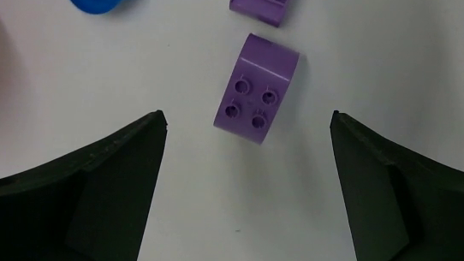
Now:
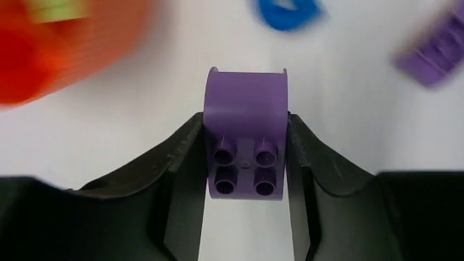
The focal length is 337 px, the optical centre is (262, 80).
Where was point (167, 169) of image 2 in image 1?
on the gripper
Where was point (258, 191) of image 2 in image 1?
moved
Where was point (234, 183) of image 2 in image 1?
moved
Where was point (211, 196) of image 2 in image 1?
moved
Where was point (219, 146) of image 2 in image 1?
moved
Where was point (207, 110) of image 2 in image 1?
moved
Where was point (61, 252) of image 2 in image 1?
on the gripper
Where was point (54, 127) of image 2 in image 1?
out of view
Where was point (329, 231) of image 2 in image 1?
on the gripper
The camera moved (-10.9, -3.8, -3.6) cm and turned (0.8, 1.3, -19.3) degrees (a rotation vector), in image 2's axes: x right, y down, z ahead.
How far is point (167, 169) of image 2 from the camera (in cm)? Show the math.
Same point in image 1: it moves with the camera, so can't triangulate
Depth ≈ 8.5 cm
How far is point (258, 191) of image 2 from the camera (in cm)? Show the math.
Same point in image 1: it moved, so can't triangulate
Depth ≈ 13.7 cm
